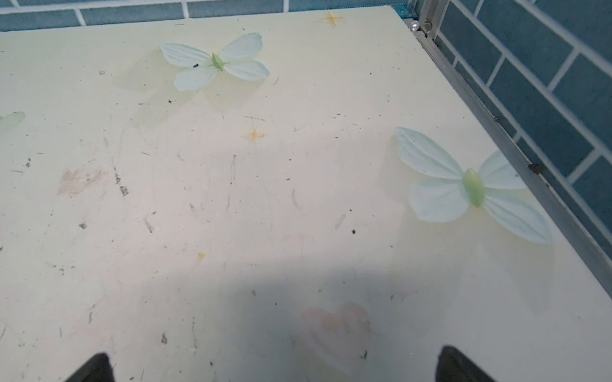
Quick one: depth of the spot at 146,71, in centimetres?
30.6 centimetres.

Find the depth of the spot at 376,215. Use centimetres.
22.5 centimetres.

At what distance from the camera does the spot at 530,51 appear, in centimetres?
31.7 centimetres.

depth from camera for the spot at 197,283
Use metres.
0.183 metres.

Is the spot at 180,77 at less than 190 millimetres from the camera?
No.

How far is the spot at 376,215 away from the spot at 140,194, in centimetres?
16.2 centimetres.

